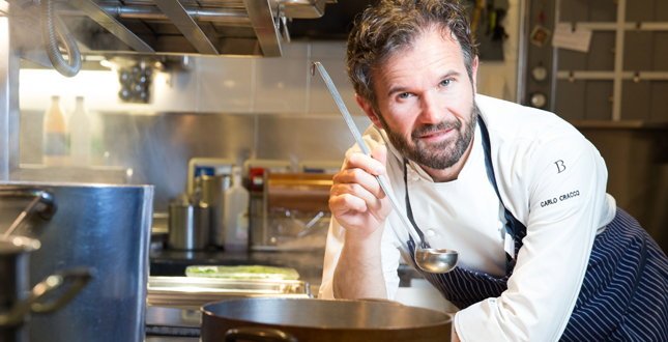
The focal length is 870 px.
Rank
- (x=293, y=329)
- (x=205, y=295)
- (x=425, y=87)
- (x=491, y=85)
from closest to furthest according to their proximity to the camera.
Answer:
1. (x=293, y=329)
2. (x=425, y=87)
3. (x=205, y=295)
4. (x=491, y=85)

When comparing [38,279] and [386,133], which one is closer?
[38,279]

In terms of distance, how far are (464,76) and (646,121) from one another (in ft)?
9.45

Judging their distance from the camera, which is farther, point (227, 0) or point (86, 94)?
point (86, 94)

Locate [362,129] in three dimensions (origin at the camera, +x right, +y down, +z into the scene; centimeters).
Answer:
(14, -20, 406)

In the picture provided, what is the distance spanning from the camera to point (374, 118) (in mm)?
1724

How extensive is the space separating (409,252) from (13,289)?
1.40 meters

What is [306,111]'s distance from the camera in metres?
4.12

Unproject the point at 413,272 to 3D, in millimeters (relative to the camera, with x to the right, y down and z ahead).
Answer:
(296, 374, 3217)

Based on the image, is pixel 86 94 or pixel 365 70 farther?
pixel 86 94

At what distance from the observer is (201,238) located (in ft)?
12.0

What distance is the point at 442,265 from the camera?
148 cm

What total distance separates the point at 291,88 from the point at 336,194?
276 centimetres

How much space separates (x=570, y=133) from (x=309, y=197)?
1871 mm

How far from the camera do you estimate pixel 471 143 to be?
1.66 meters

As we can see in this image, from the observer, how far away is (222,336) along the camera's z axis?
0.68 meters

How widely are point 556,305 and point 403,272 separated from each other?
5.67 feet

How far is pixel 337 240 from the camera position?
1.75 metres

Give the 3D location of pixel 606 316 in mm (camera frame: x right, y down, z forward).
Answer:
(538, 287, 1714)

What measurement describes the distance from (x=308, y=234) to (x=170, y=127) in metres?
0.94

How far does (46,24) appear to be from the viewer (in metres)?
1.24

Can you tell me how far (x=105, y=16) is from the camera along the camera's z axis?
1425 mm

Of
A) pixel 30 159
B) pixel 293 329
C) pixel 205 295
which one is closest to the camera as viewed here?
pixel 293 329
